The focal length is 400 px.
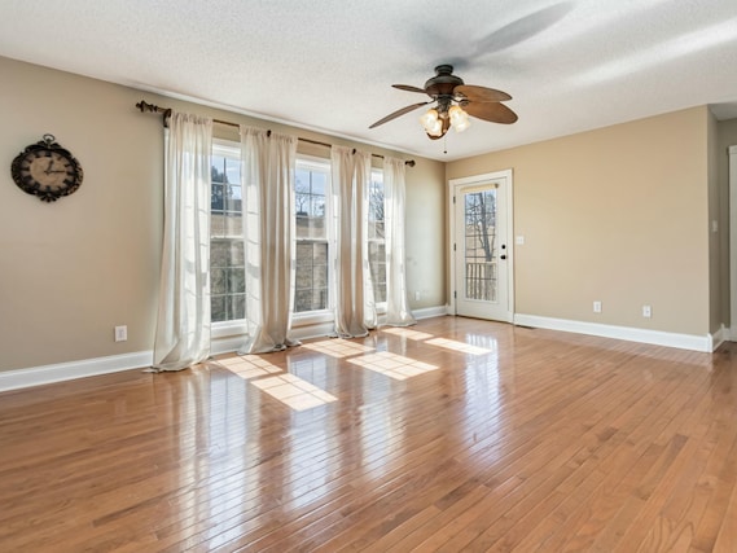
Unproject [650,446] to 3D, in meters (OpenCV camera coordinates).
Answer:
(1.54, 0.93, 2.10)

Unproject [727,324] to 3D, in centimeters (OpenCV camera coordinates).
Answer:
(413, 55, 440)

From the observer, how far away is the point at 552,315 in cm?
526

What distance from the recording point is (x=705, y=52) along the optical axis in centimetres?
286

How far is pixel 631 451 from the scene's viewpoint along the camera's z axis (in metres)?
2.06

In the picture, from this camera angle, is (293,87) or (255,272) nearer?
(293,87)

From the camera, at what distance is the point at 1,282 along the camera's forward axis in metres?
3.19

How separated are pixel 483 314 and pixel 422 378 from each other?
9.96 ft

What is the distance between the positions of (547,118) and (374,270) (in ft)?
9.33

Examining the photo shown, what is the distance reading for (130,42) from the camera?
2.91m

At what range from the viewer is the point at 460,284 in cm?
642

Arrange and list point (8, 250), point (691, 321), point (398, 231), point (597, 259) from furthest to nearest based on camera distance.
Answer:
point (398, 231)
point (597, 259)
point (691, 321)
point (8, 250)

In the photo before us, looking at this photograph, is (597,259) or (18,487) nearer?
(18,487)

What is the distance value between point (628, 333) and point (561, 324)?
797mm

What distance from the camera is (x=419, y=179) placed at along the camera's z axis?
620 cm

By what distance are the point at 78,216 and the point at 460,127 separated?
324 centimetres

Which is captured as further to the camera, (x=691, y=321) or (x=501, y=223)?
(x=501, y=223)

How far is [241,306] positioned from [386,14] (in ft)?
10.4

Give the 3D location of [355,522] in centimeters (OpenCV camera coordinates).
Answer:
(-5, 98, 158)

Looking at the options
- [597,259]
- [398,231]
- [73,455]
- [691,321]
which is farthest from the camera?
[398,231]

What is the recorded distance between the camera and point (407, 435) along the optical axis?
2.32m

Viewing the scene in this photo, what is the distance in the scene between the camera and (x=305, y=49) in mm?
2940

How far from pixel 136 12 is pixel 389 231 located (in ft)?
12.0
